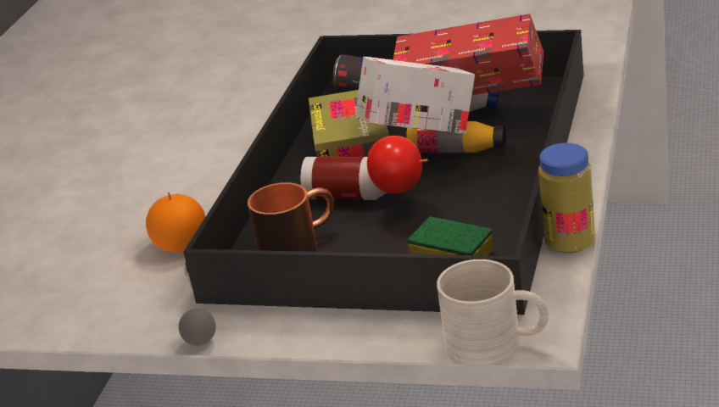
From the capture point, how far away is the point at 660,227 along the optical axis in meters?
3.118

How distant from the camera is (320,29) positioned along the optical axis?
7.563 feet

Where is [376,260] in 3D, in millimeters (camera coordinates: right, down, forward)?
(19, 65, 1541)

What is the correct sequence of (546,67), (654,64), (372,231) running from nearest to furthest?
(372,231)
(546,67)
(654,64)

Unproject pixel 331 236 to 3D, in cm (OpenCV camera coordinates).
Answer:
(-3.6, 4.1, 172.5)

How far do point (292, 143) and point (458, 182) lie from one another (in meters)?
0.284

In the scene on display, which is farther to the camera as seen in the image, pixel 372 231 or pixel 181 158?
pixel 181 158

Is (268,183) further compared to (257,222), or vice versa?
(268,183)

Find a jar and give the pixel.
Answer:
(566, 197)

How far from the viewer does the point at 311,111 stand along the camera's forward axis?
190.4 centimetres

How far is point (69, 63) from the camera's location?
2331mm

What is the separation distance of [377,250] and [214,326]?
24.0 cm

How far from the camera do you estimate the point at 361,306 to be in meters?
1.581

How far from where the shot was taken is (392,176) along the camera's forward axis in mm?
1688

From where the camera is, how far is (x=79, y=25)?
2477 mm

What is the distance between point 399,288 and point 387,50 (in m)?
0.613

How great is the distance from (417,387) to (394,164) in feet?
3.755

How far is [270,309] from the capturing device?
5.276ft

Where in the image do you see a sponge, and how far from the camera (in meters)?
[450, 238], 1.617 meters
